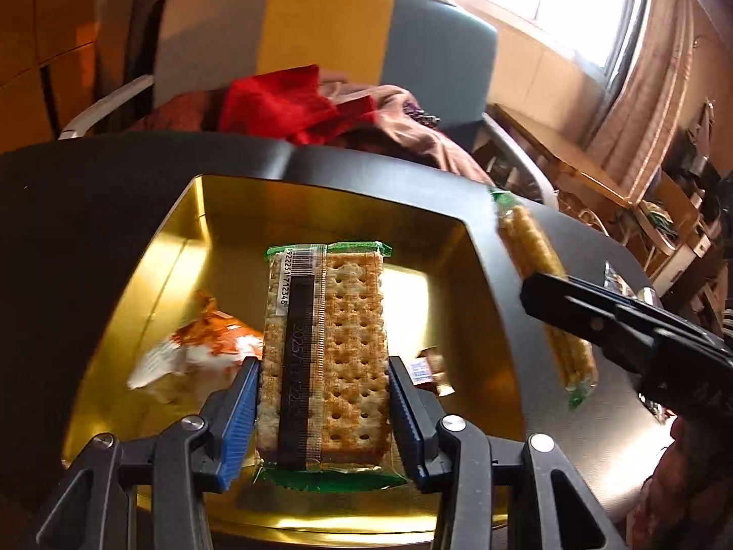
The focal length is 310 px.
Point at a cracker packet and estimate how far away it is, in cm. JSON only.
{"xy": [323, 396], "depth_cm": 9.9}
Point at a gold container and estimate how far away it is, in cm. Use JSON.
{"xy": [210, 243], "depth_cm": 29.0}
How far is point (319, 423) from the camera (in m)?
0.094
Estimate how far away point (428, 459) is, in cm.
6.6
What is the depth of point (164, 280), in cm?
24.4
